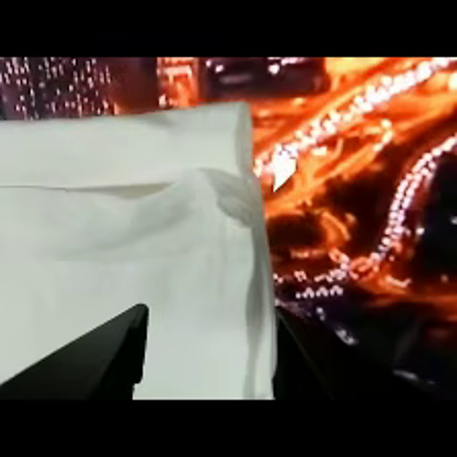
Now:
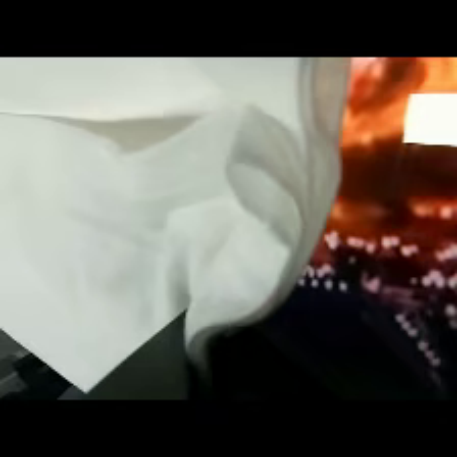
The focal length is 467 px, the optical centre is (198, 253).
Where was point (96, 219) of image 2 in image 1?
[66, 249]
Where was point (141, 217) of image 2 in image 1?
[103, 243]
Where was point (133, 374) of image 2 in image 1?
on the gripper
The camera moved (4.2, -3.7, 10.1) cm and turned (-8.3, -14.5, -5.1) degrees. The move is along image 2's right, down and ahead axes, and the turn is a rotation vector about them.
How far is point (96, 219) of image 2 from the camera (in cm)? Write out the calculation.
Same point in image 1: (66, 249)
Lens distortion: small
Without the rotation = (66, 249) rotated by (8.3, 14.5, 5.1) degrees = (191, 176)
Shift in x = 191 - 96 = 95 px
Pixels from centre = 191 - 198 = -7 px
Depth = (focal length · move right - pixels from centre · move ahead) / shift = (467 · 4.2 - (-7) · 10.1) / 95 = (1961.4 - (-70.7)) / 95 = 2032.1 / 95 = 21.4 cm
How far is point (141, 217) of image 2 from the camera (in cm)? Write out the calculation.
Same point in image 1: (103, 243)
Lens distortion: small
Without the rotation = (103, 243) rotated by (8.3, 14.5, 5.1) degrees = (226, 172)
Shift in x = 226 - 141 = 85 px
Pixels from centre = 226 - 198 = 28 px
Depth = (focal length · move right - pixels from centre · move ahead) / shift = (467 · 4.2 - 28 · 10.1) / 85 = (1961.4 - 282.8) / 85 = 1678.6 / 85 = 19.7 cm
